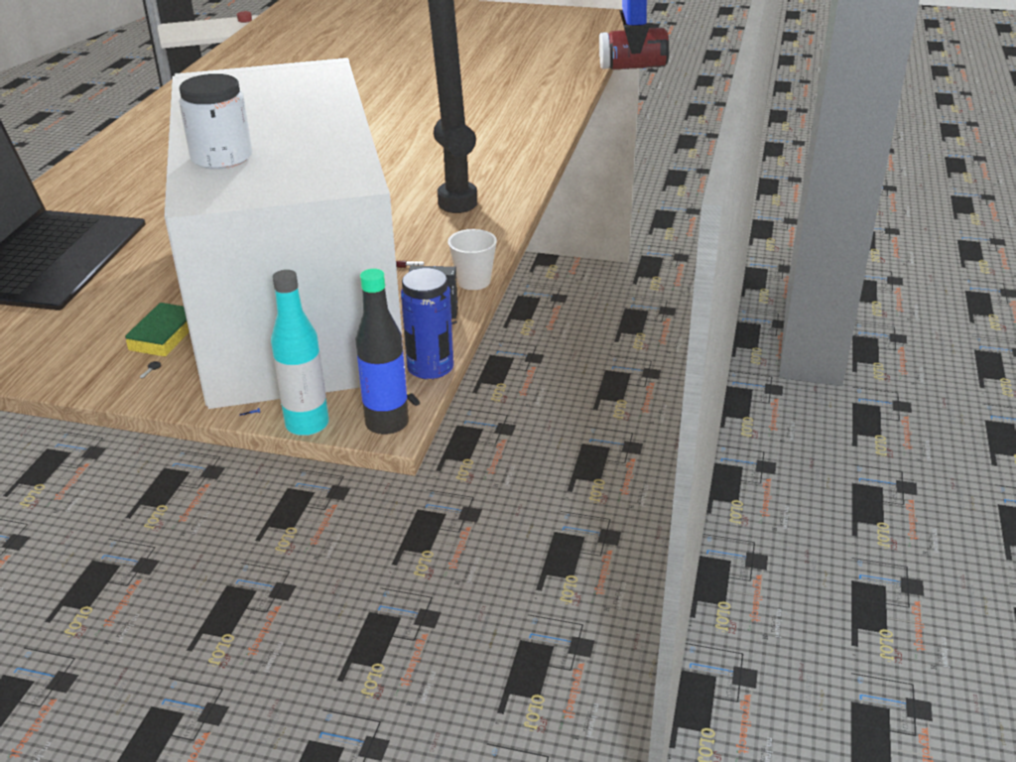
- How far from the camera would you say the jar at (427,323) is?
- 1.53 metres
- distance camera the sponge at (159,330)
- 1.66 metres
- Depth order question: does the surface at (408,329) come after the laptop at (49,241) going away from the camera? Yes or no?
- No
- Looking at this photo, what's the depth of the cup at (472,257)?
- 1.74 metres
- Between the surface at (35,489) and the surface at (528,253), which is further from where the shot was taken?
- The surface at (528,253)
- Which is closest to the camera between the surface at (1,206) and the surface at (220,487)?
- The surface at (1,206)
